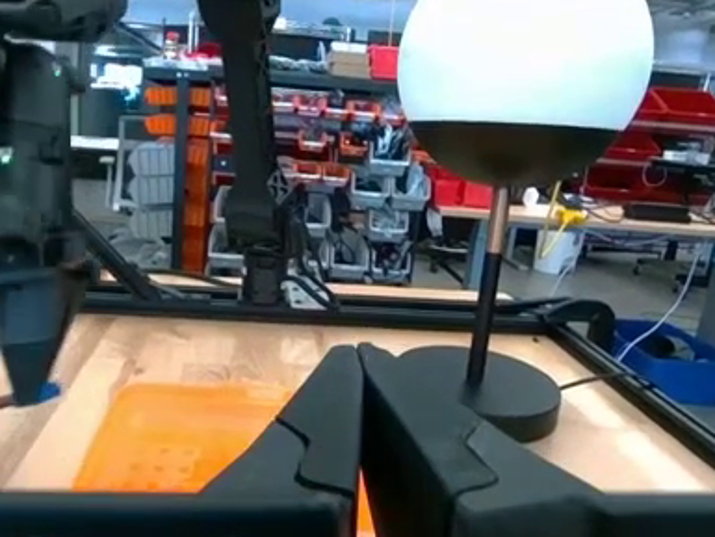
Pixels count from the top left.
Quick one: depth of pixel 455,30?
45.7 cm
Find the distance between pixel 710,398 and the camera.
265.3 cm
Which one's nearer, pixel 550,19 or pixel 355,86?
pixel 550,19
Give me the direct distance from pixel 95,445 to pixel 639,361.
260.2 cm
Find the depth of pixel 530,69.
44.4 cm
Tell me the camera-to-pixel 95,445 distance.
42.3 cm
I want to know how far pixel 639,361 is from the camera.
262.8 cm
